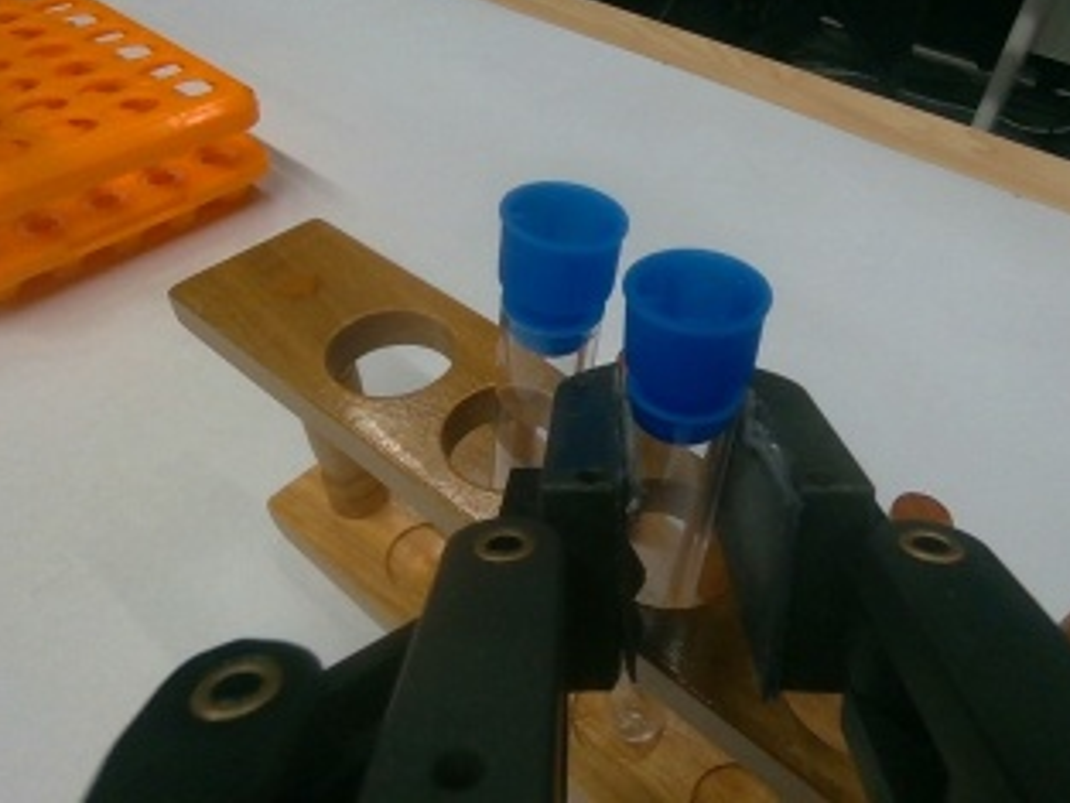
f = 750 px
nearer item, the end test tube at [562, 223] vs the orange rack	end test tube
